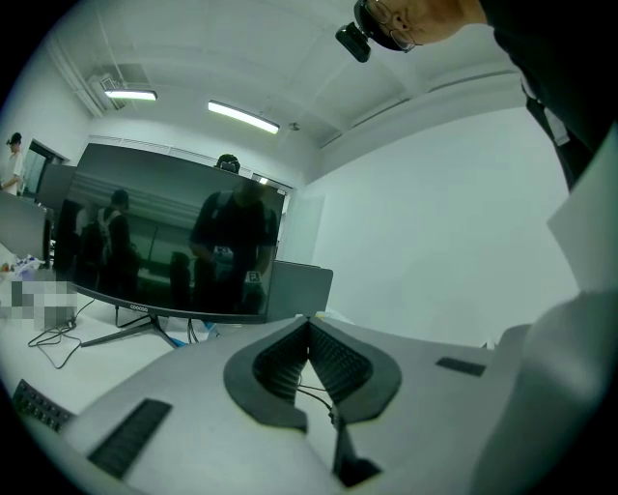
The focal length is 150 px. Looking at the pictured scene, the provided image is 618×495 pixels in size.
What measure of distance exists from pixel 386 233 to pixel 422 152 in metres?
0.906

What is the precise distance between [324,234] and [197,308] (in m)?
1.947

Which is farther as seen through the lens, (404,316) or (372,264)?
(372,264)

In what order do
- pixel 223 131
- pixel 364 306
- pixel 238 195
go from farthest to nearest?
pixel 223 131 → pixel 364 306 → pixel 238 195

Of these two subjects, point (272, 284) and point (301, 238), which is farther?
point (301, 238)

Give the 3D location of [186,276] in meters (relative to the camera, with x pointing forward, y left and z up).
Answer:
(0.260, 0.265, -0.065)

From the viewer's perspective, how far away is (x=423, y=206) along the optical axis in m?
1.050

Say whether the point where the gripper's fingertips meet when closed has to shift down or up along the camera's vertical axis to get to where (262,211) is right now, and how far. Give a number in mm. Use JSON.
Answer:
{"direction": "up", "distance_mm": 145}

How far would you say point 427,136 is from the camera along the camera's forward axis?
1.002 meters

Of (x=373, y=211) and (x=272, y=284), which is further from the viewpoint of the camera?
(x=373, y=211)

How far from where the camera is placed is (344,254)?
1.744 m

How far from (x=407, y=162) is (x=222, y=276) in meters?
1.760

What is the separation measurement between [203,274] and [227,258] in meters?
0.065

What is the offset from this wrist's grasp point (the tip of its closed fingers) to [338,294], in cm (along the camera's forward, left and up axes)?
(159.0, -35.3, -52.9)

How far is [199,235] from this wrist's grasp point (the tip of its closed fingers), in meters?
0.312

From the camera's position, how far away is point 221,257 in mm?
306

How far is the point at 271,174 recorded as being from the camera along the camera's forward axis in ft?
8.733

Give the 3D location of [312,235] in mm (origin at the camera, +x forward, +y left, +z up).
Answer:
(2386, -61, 182)

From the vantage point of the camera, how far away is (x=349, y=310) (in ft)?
4.986

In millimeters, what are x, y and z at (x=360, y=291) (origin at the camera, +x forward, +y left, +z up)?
(1454, -549, -477)

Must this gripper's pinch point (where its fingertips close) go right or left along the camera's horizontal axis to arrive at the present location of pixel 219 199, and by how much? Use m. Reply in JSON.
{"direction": "left", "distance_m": 0.218}

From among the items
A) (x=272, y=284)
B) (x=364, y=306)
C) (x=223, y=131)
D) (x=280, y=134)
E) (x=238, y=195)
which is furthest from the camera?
(x=280, y=134)

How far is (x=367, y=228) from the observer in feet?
5.004

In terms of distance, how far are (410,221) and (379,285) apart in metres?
0.662

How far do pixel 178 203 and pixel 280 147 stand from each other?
123.37 inches

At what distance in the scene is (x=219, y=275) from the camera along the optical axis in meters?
0.301

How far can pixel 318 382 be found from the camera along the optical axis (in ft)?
0.918
